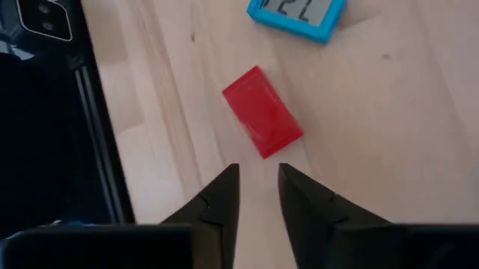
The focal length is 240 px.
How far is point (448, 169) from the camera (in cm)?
15.0
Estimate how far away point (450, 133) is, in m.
0.149
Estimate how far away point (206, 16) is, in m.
0.210
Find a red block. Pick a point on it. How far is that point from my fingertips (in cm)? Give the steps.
Where the fingertips would meet: pixel (262, 174), depth ≈ 10.9 cm
Red block: pixel (262, 112), depth ≈ 17.6 cm
Ahead = object depth - fingertip depth = 17.6 - 10.9 = 6.7 cm
Right of the fingertips ≈ 0.7 cm
Down from the fingertips ≈ -3.3 cm
Straight-line distance = √(ahead² + right² + down²) = √(6.7² + 0.7² + (-3.3)²) = 7.5 cm
